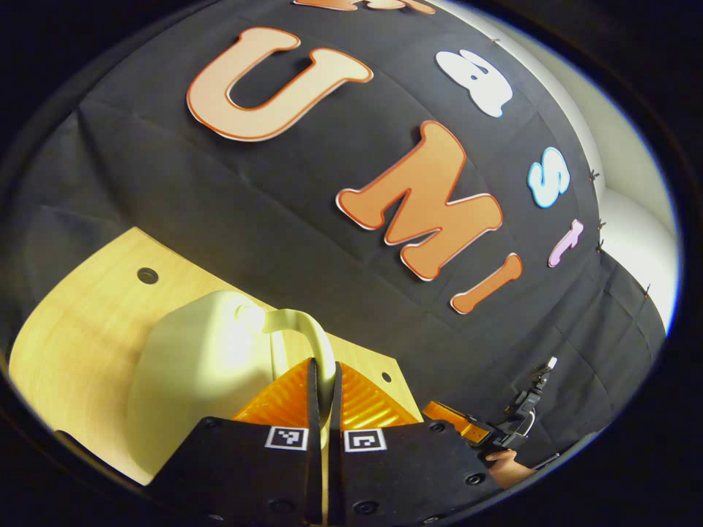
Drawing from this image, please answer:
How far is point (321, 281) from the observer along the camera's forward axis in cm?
65.2

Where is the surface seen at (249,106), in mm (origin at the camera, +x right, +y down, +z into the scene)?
(-191, -362, 336)

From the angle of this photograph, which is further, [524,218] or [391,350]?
[391,350]

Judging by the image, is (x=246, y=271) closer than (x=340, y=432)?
No

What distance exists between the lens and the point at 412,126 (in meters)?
0.414

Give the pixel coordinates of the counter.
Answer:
(93, 329)

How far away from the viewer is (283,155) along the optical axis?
1.393 ft

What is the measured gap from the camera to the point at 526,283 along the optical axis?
2.551 ft

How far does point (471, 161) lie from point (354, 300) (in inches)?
22.04

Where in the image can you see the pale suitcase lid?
[203,366]

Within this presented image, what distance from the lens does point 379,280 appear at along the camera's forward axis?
0.673 metres

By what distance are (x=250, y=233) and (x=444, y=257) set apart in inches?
20.83

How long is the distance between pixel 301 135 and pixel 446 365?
50.76 inches

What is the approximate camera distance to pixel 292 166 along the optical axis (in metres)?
0.444

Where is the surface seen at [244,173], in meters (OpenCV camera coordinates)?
(-0.226, -0.226, 0.437)

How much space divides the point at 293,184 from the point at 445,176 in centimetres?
35.3

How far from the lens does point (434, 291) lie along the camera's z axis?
2.376 ft

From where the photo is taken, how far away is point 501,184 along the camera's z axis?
0.521 metres

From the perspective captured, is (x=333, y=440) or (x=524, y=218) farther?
(x=524, y=218)
